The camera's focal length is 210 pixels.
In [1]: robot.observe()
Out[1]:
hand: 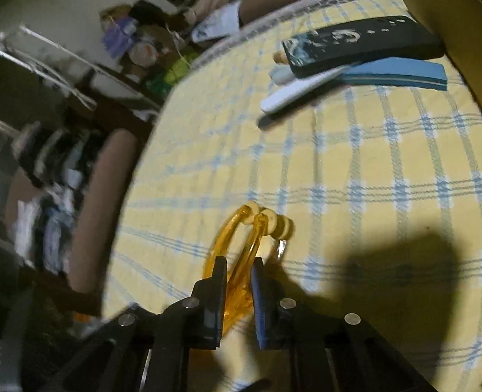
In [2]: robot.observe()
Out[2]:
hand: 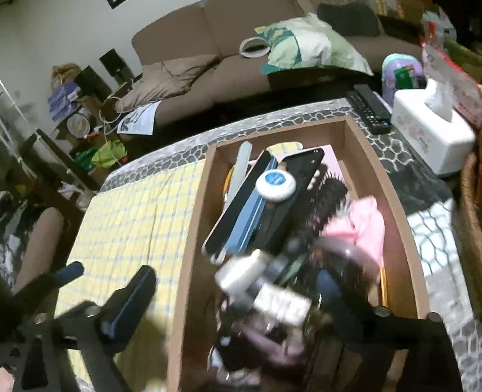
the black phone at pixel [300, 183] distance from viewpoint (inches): 10
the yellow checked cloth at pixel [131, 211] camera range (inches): 18
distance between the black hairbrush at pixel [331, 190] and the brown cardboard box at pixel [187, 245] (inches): 7
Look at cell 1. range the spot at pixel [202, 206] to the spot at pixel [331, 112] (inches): 6
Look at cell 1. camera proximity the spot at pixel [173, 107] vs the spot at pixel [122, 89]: spot at pixel [173, 107]
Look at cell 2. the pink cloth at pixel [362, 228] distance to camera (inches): 8
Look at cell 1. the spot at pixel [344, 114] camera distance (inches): 6
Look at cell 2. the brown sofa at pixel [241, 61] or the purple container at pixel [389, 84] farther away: brown sofa
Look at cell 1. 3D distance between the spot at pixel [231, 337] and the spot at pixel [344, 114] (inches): 7
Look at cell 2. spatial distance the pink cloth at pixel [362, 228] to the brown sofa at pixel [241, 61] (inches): 43
